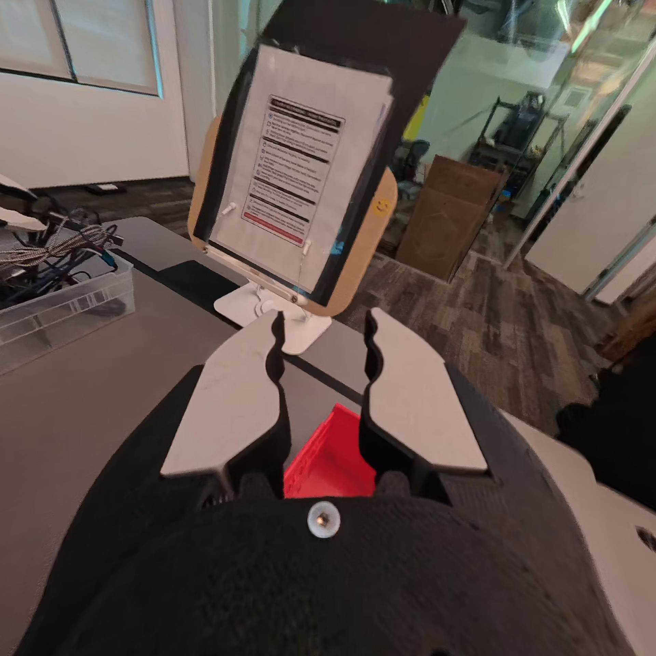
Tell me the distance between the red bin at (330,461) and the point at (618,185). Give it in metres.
4.412 m
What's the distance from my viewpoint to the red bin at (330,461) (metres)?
0.391 m
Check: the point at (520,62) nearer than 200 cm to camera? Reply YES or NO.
NO
